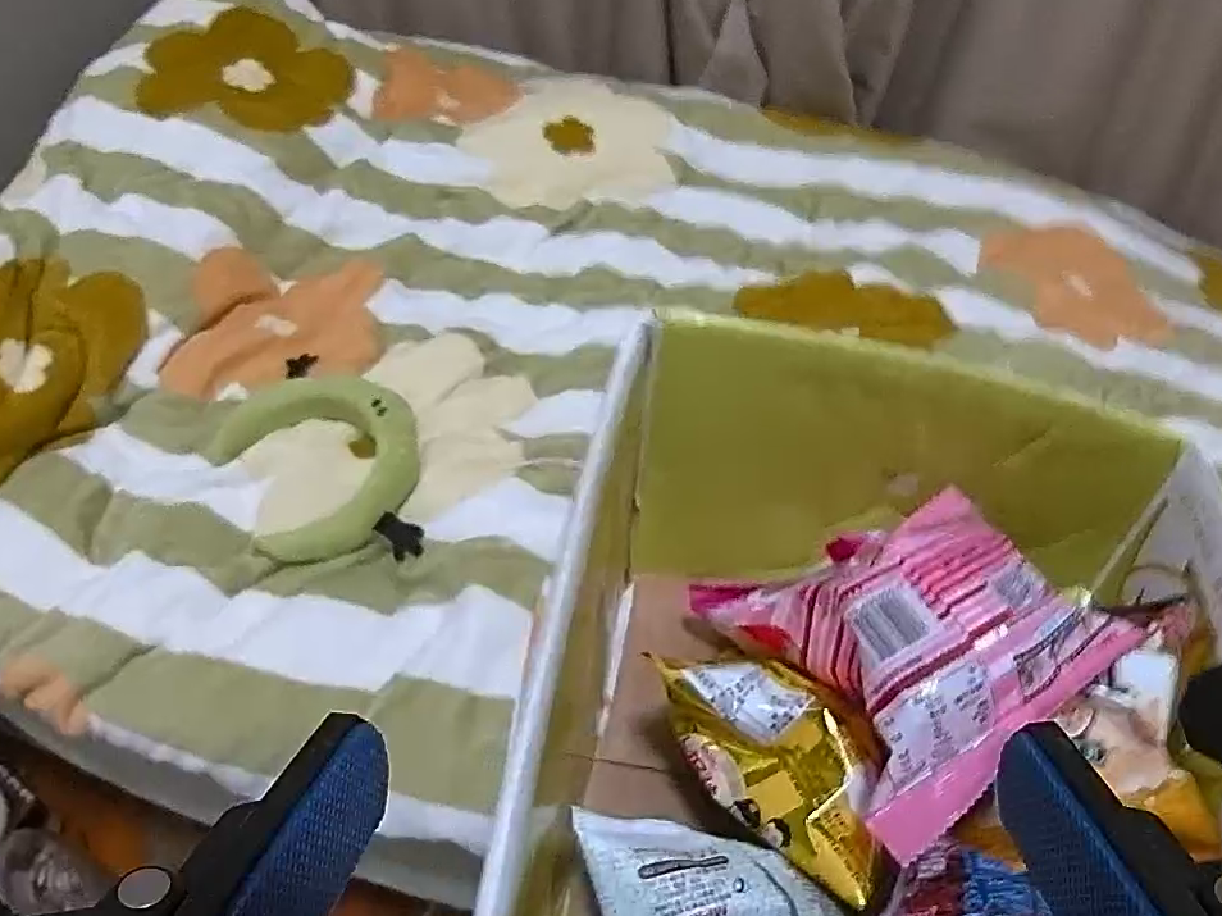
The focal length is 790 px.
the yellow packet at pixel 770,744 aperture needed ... 5.0cm
